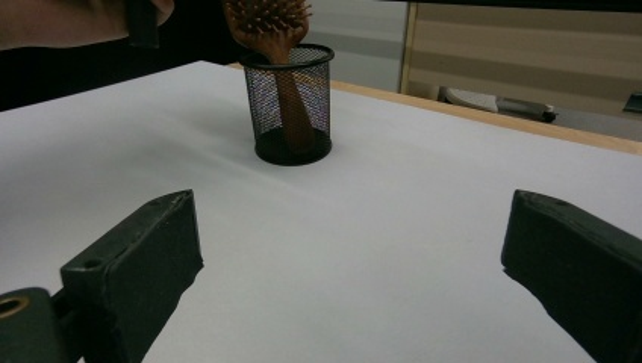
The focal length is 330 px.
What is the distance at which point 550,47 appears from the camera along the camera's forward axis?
1153 millimetres

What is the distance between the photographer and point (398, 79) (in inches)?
59.40

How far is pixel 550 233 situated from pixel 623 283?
0.017m

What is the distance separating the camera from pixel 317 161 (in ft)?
1.101

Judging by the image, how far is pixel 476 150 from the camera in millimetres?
349

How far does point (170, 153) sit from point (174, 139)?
0.031 m

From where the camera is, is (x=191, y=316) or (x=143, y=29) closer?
(x=191, y=316)

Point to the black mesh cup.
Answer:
[292, 106]

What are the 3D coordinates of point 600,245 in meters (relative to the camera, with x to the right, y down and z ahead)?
(0.056, 0.013, 0.065)

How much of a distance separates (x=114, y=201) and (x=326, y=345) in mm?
221

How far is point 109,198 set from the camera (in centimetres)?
28.5

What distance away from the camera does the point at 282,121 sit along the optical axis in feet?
0.999

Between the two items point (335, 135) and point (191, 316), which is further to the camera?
point (335, 135)

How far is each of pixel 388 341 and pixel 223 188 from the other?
190 mm

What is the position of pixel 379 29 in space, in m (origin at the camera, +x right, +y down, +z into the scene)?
(0.260, -0.669, 1.446)

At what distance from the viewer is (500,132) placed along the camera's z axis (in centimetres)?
38.4

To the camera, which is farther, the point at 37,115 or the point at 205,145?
the point at 37,115

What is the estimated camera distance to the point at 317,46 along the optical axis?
33.1cm
